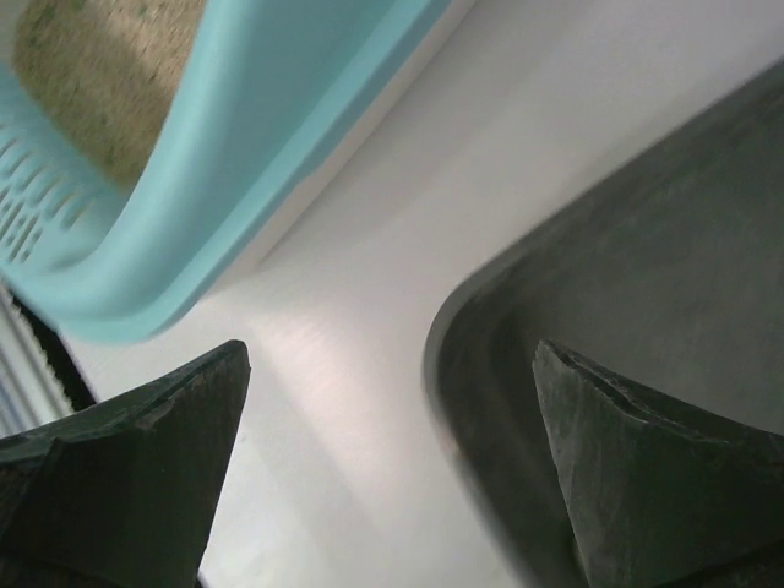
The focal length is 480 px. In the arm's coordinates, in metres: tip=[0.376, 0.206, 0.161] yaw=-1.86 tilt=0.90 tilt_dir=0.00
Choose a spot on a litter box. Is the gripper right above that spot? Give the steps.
Litter box: at (289, 82)
Where the gripper would land: (450, 321)
Offset right in the image ~ -0.057 m
Offset up in the image ~ 0.102 m
Image right, in the arm's axes = (cos(yaw), sin(yaw)) = (cos(-1.86), sin(-1.86)) = (-0.285, -0.958)
Image up, in the arm's axes = (-sin(yaw), cos(yaw)) = (0.958, -0.285)
Move = offset right * image right + offset up * image up = -0.057 * (-0.285, -0.958) + 0.102 * (0.958, -0.285) = (0.114, 0.026) m
Goal = tip + move = (0.376, 0.206) + (0.114, 0.026) = (0.490, 0.232) m
Length of the move = sqrt(0.114**2 + 0.026**2) = 0.117 m
Lined up (within 0.02 m)? 0.117 >= 0.02, so no
